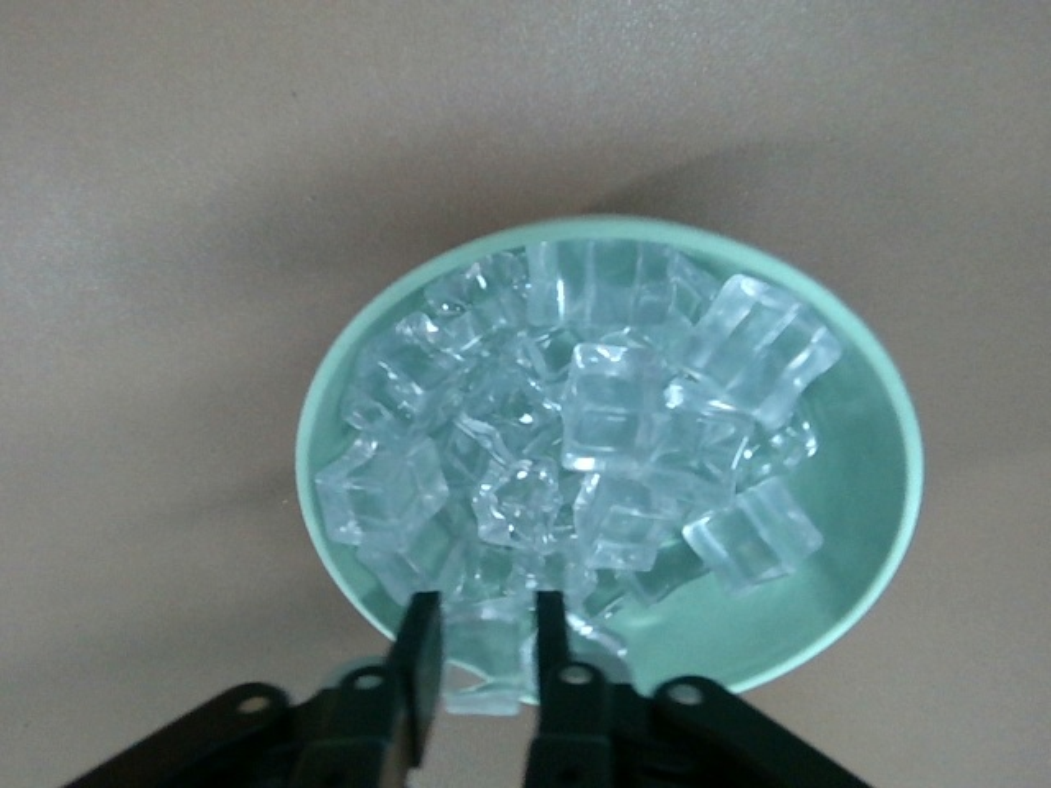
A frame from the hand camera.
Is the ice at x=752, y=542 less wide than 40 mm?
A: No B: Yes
B
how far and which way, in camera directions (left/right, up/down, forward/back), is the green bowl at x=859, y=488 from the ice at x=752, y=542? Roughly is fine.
right: 20 mm; up: 14 mm; back: 11 mm
